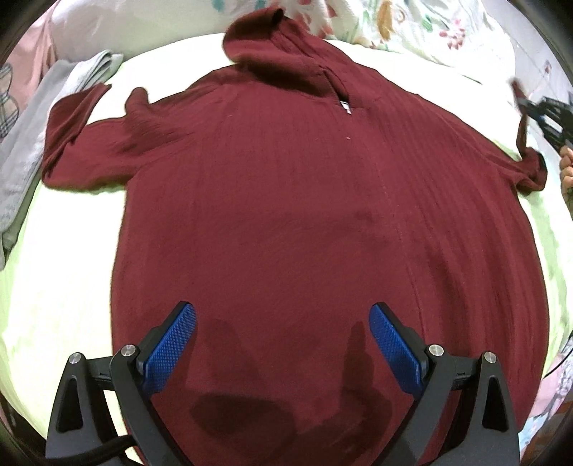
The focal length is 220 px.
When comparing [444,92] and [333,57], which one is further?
[444,92]

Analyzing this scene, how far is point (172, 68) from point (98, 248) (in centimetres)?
41.5

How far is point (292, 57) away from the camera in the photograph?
237 millimetres

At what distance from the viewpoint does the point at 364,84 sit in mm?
292

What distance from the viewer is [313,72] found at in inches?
9.68

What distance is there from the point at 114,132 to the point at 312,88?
0.944 feet

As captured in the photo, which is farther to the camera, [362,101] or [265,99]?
[362,101]

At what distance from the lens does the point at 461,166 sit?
0.750 feet

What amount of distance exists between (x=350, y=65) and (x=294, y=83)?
0.491 ft

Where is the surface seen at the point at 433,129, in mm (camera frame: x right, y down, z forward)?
(236, -176, 255)

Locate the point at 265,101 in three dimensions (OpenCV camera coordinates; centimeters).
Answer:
(-2.3, -17.7, 23.9)

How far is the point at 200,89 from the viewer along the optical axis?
9.38 inches

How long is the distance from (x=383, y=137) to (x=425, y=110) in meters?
0.15

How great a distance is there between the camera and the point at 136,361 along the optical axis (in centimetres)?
6.1

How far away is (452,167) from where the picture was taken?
22.6 centimetres

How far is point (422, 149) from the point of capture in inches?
9.25

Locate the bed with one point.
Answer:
(64, 272)

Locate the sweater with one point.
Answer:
(287,200)

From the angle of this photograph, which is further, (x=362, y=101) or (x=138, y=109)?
(x=362, y=101)
